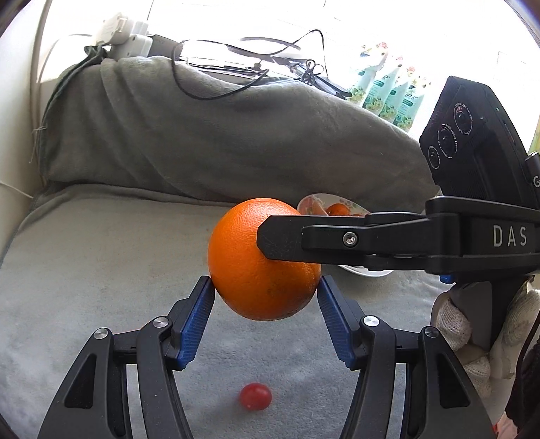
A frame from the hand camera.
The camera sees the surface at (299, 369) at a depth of 0.165 meters.
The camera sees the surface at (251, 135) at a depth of 0.248 meters.
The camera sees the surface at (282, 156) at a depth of 0.280 meters.
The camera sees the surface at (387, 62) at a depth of 0.387 meters.
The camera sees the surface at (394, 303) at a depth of 0.257 meters.
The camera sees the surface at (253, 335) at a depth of 0.183 meters.
